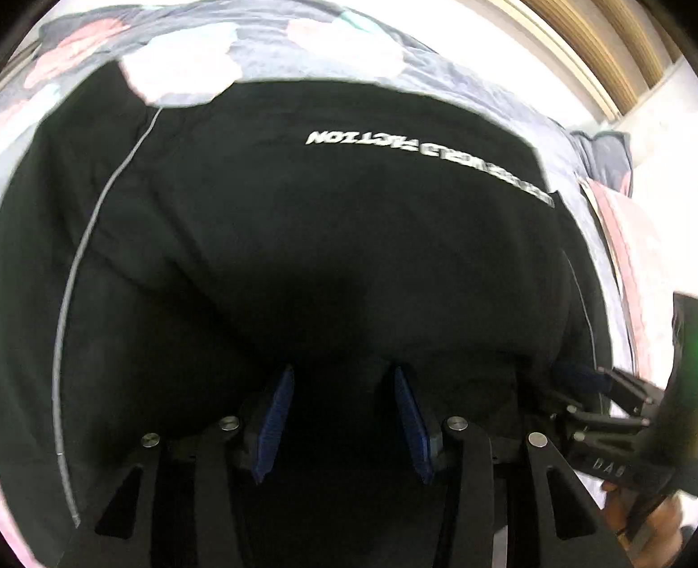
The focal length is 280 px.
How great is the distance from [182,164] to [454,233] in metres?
0.164

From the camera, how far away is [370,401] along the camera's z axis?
112 mm

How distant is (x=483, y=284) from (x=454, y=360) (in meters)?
0.041

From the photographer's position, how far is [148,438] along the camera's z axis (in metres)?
0.060

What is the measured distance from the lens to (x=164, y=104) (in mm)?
188

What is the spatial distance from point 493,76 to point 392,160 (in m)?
0.682

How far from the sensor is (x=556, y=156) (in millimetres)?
474

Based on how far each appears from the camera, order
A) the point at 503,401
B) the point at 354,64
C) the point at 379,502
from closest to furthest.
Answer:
the point at 379,502 < the point at 503,401 < the point at 354,64

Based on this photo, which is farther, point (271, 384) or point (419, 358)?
point (419, 358)

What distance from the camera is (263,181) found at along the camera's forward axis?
13.1 cm

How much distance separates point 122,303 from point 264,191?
0.094m

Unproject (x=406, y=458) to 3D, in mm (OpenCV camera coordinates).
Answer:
(25, 76, 103)

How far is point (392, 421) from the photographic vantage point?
0.361 feet

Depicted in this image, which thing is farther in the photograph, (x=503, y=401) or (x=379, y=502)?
(x=503, y=401)

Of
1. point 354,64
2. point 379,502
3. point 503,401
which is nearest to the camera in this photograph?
point 379,502

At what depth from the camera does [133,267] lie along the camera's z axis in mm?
113

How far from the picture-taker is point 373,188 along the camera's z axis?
13.2cm

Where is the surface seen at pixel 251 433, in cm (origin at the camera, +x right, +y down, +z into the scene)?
(-2.8, 4.3, 6.8)

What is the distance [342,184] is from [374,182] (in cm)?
1.6

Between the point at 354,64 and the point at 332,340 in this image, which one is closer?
the point at 332,340

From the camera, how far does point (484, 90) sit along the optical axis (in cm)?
43.8

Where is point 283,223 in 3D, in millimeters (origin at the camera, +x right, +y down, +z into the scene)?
(-31, -29, 125)

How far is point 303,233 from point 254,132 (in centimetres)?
7.9
